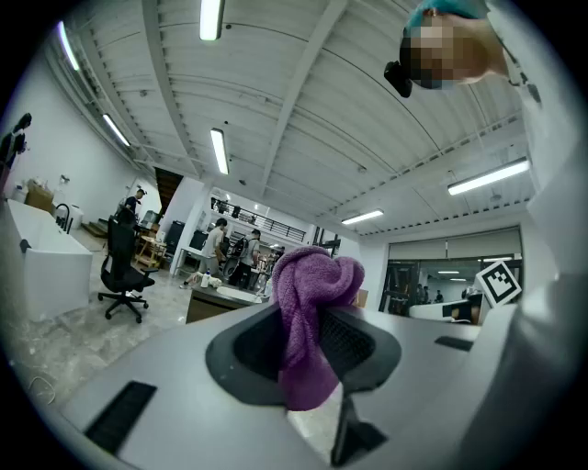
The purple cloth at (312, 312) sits 86 millimeters from the camera.
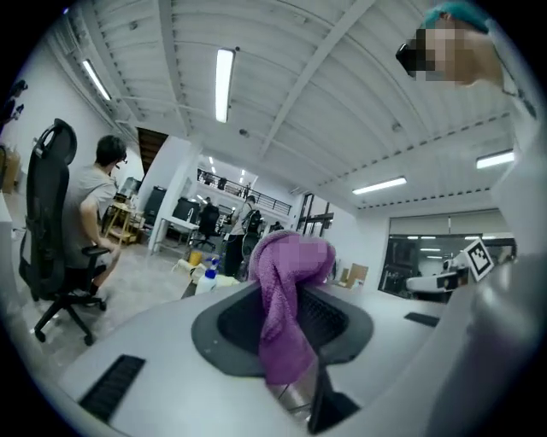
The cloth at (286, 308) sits 84 millimeters from the camera.
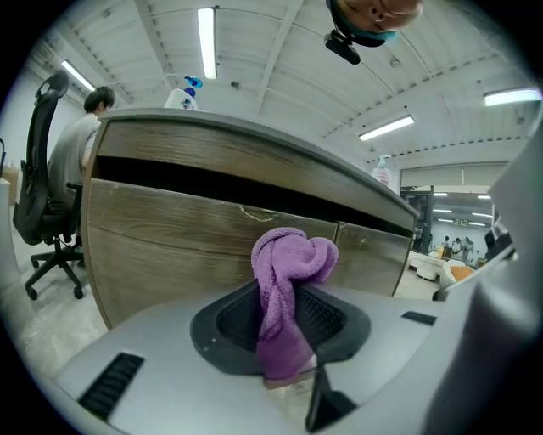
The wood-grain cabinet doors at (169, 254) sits 118 millimeters from the camera.
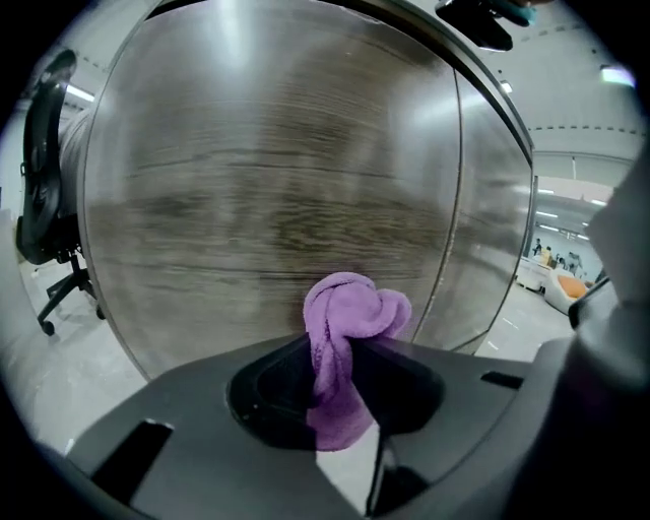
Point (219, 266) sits 92 millimeters from the camera.
